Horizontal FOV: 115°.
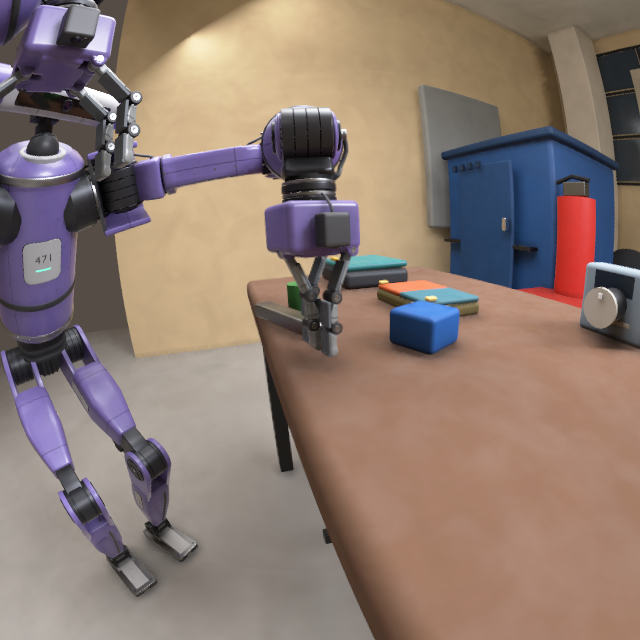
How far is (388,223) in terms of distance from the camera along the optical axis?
112.80 inches

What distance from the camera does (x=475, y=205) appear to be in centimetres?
232.2

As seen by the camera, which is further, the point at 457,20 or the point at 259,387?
the point at 457,20

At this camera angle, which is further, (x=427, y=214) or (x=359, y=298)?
(x=427, y=214)

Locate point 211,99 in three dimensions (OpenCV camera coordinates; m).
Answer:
(-0.914, -1.858, 2.145)

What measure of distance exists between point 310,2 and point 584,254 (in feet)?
10.703

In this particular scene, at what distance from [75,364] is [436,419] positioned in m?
3.244

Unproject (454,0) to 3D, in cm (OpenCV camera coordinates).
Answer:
(164.0, -389.5, 224.2)

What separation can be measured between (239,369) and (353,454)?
216.3 cm

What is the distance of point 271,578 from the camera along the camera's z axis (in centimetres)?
75.0

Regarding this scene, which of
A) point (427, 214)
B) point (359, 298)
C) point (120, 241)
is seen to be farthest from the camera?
point (427, 214)

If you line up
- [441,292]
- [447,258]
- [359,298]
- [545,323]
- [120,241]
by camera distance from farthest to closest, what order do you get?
[447,258] > [120,241] > [359,298] > [441,292] > [545,323]

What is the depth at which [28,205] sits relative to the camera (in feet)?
1.228

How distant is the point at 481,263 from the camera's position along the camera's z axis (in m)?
2.387

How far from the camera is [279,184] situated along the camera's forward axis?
2.513 metres

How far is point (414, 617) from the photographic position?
0.328ft

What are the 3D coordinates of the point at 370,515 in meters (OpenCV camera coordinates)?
(0.031, 0.119, 0.169)

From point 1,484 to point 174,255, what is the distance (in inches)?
82.97

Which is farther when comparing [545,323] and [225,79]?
[225,79]

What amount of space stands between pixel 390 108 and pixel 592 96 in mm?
2838

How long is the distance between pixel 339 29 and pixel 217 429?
3531 millimetres

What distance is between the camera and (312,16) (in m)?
2.095

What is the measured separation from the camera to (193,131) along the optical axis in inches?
86.21
